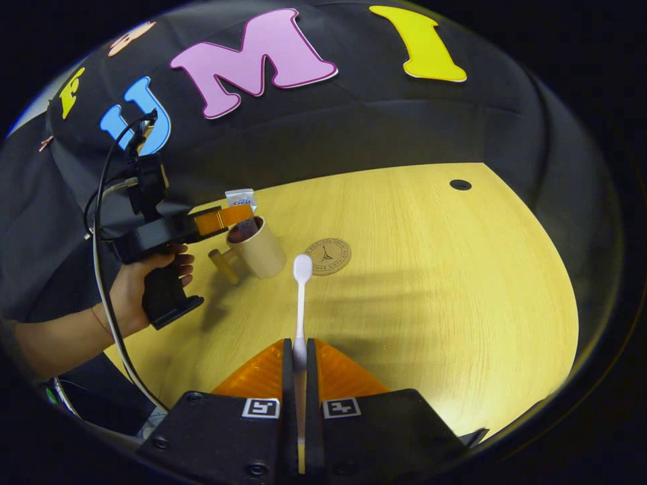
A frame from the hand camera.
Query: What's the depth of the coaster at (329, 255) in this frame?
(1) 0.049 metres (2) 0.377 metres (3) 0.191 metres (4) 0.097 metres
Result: 2
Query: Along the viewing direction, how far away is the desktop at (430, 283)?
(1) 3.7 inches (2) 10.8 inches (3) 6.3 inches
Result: 2
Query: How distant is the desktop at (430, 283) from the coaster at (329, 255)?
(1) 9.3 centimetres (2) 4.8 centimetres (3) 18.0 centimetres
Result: 3
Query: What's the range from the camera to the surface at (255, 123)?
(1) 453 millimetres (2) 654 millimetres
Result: 1
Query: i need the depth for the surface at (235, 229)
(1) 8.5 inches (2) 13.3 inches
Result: 2
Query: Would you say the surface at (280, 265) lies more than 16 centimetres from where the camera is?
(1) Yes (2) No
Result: 1
